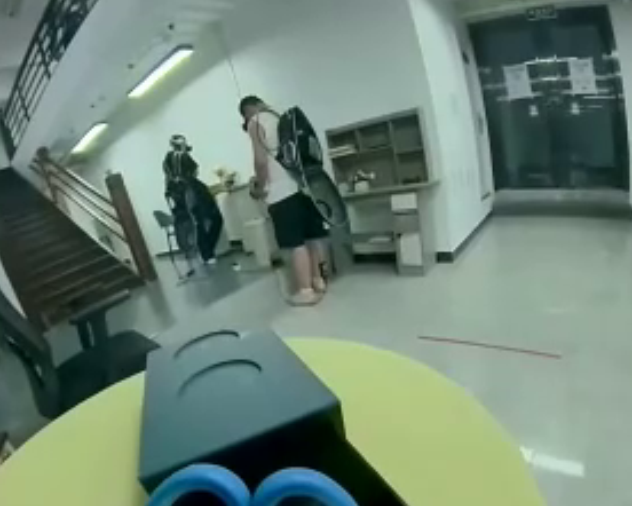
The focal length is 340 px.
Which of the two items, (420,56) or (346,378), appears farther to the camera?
(420,56)

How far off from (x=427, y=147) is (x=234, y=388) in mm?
2857

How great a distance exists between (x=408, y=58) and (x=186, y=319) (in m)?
2.553

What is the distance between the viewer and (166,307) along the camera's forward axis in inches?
93.88

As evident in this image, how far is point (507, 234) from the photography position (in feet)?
11.510

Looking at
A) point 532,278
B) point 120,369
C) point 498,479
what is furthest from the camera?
point 532,278

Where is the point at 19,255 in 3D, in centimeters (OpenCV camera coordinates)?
(-331.8, -18.4, 315.7)

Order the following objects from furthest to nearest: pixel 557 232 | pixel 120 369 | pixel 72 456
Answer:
pixel 557 232, pixel 120 369, pixel 72 456

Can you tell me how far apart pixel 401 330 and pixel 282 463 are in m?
1.782

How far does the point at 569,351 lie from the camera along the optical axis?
4.594 ft

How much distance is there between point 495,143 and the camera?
4.623 metres

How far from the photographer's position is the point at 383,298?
239.0 cm

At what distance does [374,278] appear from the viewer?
9.383 ft

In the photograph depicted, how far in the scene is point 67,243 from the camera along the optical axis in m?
3.613

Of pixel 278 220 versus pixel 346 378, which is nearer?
pixel 346 378

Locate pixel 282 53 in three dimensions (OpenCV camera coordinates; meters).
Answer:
(-0.259, -1.880, 3.222)

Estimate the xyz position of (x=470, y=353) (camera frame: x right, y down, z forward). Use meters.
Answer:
(0.737, 0.437, 1.541)

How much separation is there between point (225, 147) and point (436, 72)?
88.23 inches

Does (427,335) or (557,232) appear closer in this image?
(427,335)

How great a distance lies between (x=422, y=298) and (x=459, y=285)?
13.26 inches

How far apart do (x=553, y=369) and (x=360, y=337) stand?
96.7 centimetres

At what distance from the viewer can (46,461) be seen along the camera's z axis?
27.7 cm

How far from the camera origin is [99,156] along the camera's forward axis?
16.138 ft
